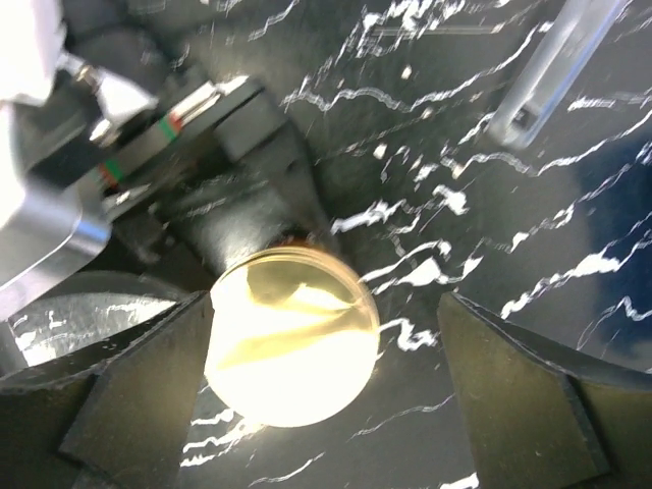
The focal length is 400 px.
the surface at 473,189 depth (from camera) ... 24.5 centimetres
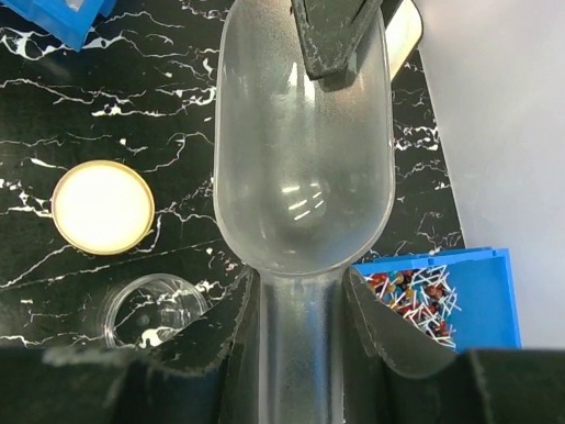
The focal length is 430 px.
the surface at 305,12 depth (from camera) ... 14.2 centimetres
